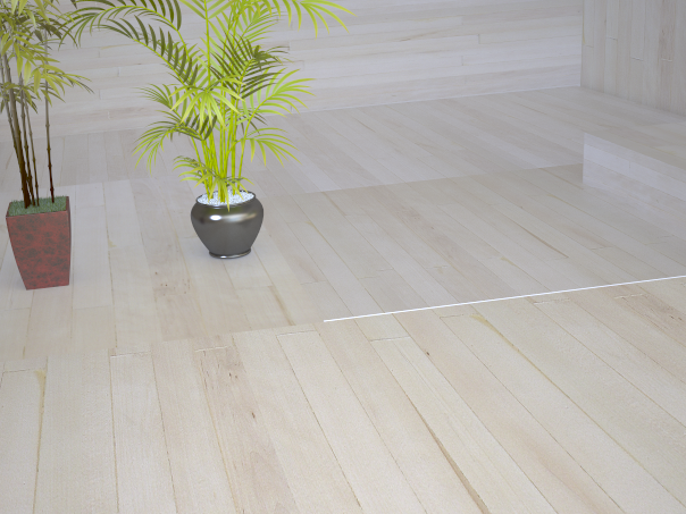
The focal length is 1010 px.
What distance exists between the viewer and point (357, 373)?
8.45 feet

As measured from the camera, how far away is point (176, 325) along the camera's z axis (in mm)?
2935

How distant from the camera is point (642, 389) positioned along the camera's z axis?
244cm

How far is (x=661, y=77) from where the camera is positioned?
706 centimetres

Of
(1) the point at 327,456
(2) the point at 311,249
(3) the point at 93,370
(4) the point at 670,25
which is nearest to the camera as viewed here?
(1) the point at 327,456

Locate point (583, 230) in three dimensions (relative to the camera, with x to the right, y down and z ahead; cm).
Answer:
(105, -12, 453)

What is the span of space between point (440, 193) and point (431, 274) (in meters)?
1.25

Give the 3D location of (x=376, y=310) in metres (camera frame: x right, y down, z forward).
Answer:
(0.12, 0.20, 3.71)

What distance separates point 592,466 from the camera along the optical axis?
2.12 meters

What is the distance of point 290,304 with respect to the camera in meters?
3.06

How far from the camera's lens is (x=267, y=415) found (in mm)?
2370

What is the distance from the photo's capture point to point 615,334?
2763 mm

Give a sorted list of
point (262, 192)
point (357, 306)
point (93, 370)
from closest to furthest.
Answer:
point (93, 370)
point (357, 306)
point (262, 192)

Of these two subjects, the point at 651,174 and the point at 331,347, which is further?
the point at 651,174

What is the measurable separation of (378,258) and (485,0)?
13.6 ft

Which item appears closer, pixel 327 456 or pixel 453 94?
pixel 327 456

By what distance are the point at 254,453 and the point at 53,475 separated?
0.44 m

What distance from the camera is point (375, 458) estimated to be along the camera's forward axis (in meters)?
2.17

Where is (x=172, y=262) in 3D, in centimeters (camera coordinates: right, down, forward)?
(-60, 2, 350)

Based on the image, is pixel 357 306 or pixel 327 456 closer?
pixel 327 456

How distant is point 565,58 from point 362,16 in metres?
1.69

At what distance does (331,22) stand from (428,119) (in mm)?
1126

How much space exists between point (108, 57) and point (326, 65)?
5.39 feet
